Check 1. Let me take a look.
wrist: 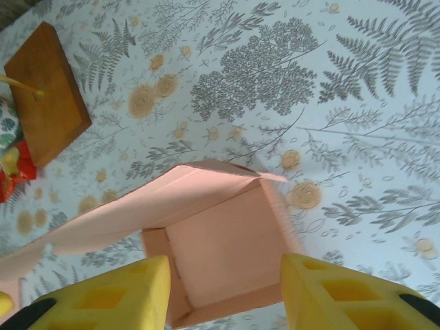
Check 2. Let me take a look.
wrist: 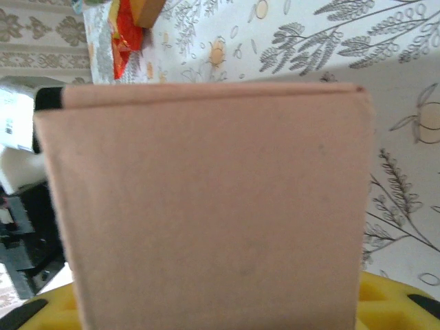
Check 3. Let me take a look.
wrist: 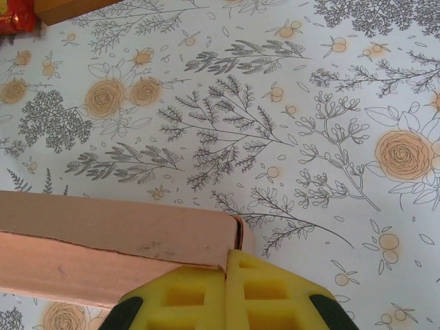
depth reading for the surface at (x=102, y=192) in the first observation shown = 37.5 cm
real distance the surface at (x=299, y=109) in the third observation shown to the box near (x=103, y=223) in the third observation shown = 17.7 cm
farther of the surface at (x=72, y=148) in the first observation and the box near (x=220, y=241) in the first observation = the surface at (x=72, y=148) in the first observation
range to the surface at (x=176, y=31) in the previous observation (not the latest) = 22.7 cm
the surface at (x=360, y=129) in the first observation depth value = 25.3 cm
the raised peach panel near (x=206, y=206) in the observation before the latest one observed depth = 4.9 cm
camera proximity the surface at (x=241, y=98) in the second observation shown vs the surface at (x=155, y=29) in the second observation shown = the surface at (x=241, y=98) in the second observation shown
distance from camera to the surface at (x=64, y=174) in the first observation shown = 41.0 cm
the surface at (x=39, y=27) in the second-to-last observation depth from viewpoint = 61.2 cm
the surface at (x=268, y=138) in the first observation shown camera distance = 28.8 cm
